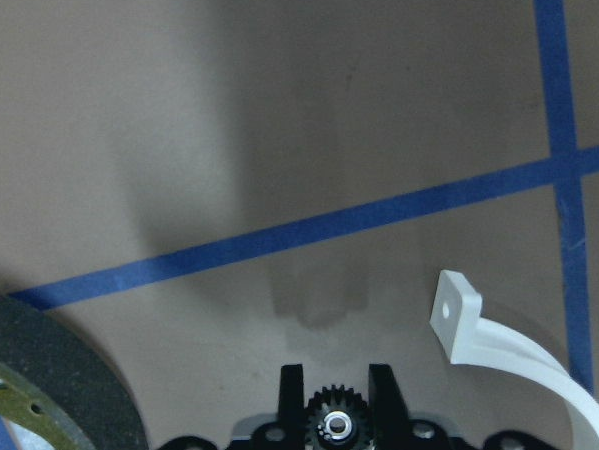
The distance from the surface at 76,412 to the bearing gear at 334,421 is 0.09 meters.
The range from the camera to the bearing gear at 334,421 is 0.14 meters.
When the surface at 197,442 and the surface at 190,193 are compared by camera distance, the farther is the surface at 190,193.
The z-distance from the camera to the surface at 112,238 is 0.17 meters.
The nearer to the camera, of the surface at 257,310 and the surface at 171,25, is the surface at 171,25.
